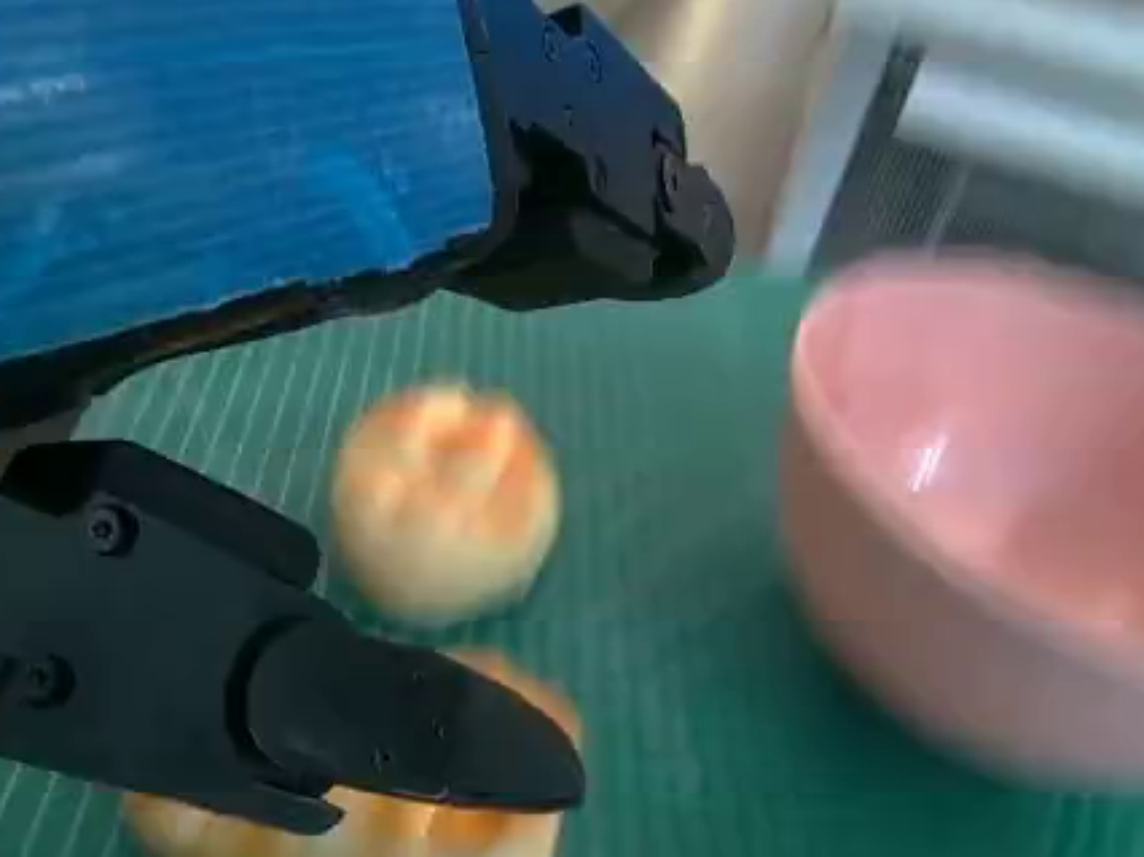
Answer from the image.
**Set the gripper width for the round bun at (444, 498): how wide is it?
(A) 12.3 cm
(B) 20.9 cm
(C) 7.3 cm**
(C)

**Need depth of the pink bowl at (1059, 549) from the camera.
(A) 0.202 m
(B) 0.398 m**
(B)

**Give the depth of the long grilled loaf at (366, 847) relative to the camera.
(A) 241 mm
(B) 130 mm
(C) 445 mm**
(A)

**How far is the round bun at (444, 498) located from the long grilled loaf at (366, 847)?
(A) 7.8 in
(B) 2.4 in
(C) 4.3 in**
(C)

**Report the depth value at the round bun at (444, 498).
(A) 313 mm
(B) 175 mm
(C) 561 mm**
(A)

